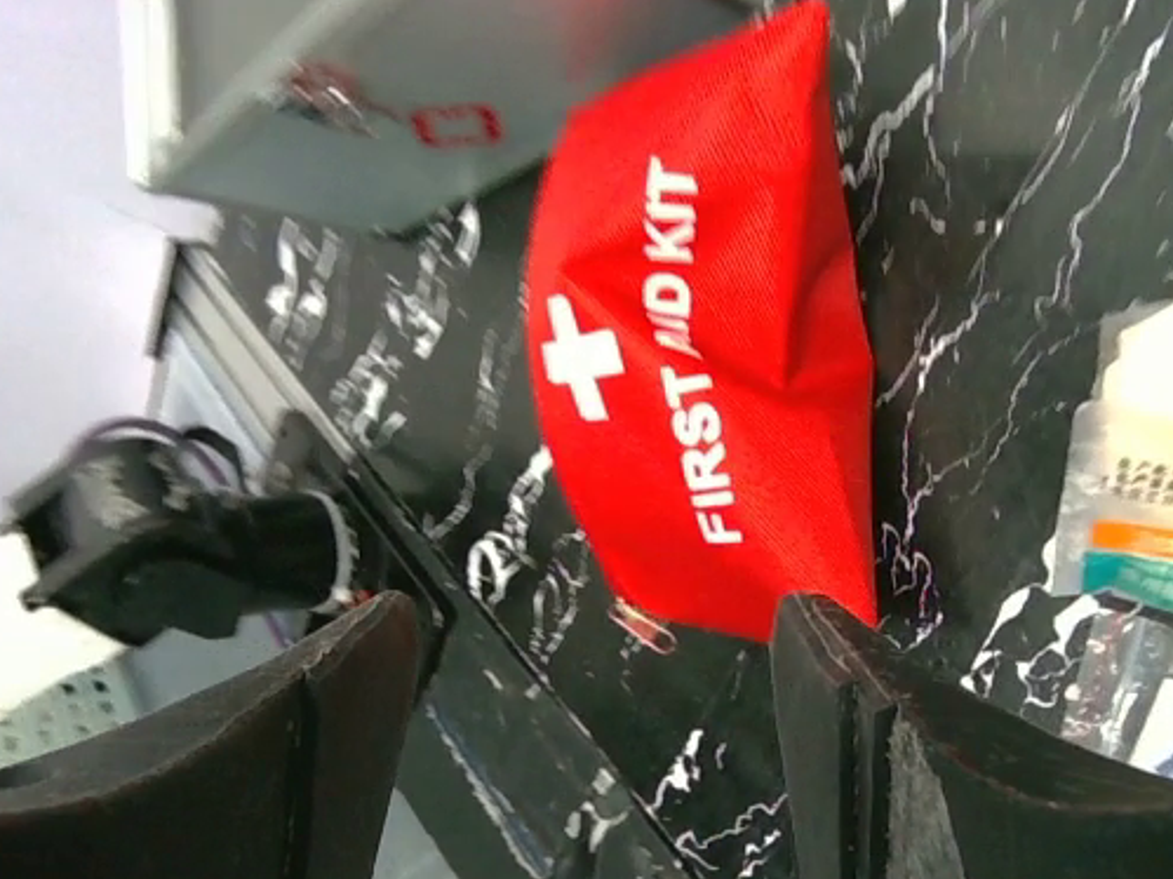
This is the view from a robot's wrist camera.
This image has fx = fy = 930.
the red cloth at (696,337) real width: 9.6 centimeters
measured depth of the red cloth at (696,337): 24.9 centimeters
